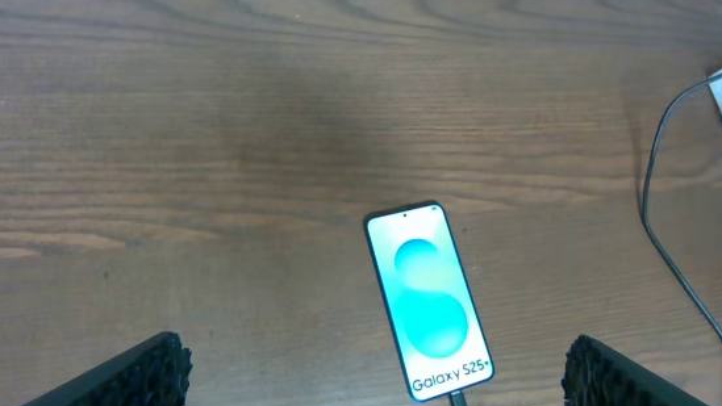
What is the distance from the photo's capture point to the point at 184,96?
1.304 ft

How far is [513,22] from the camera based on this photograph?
0.489m

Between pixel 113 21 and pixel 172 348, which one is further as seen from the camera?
pixel 113 21

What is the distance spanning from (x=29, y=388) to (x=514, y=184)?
42.9 cm

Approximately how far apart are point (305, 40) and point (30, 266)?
0.307 m

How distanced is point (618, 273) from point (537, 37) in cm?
27.9

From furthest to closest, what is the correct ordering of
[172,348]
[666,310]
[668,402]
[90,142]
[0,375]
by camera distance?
[666,310] → [90,142] → [0,375] → [172,348] → [668,402]

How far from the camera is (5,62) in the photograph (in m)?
0.383

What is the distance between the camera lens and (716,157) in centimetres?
47.0

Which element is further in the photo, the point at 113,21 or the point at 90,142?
the point at 113,21

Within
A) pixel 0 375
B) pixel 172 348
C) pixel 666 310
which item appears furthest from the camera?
pixel 666 310

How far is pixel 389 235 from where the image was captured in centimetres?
37.5

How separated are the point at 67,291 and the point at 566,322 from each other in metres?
0.416

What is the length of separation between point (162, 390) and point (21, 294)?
32.2cm

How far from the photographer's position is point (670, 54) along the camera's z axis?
0.512m

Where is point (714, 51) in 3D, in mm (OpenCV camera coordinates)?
(456, -195, 526)

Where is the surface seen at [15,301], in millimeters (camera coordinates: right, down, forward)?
(-256, 73, 324)

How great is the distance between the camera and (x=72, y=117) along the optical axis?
0.376 m

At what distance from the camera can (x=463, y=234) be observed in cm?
39.4

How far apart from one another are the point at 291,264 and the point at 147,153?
157 mm

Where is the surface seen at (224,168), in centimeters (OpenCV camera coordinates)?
(-11.9, -3.0, 38.1)

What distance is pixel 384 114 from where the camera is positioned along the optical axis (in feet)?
1.387

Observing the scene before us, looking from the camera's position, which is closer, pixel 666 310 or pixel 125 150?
pixel 125 150
